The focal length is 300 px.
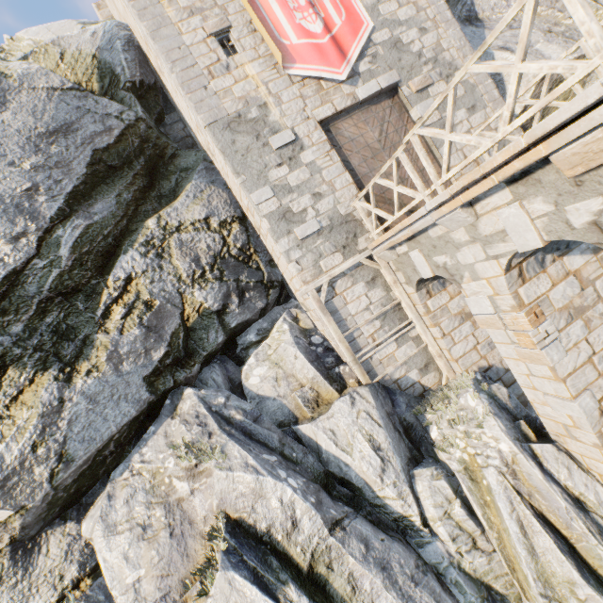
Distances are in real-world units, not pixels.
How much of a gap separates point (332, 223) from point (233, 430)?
20.2ft

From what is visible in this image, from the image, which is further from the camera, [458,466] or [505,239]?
[458,466]

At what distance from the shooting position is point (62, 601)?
6.51 meters

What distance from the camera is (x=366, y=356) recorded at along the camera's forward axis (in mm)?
8500

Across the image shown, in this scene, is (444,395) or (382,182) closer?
(382,182)

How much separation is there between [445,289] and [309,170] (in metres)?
5.22

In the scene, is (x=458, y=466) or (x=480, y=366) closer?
(x=458, y=466)

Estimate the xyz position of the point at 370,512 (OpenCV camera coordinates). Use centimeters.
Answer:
(155, 470, 673)

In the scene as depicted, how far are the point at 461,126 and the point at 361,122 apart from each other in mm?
3277

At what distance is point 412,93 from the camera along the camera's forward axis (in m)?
9.52

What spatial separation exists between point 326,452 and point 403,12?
1343 centimetres

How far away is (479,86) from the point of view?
32.3ft

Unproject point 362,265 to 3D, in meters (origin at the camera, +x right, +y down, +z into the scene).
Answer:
(1.79, -1.07, 8.86)

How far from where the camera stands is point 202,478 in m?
6.77

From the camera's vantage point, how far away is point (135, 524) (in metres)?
6.60

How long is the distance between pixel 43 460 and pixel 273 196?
27.2ft

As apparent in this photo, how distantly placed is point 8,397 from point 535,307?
11114mm

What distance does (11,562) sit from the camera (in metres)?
6.97

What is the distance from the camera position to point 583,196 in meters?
3.66

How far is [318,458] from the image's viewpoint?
7473 mm

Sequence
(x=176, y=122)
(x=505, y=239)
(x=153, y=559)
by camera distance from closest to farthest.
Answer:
1. (x=505, y=239)
2. (x=153, y=559)
3. (x=176, y=122)

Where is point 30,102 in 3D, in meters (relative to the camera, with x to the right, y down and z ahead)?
(-7.58, -5.58, 8.44)

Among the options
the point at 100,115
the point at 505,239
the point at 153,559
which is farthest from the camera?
the point at 100,115
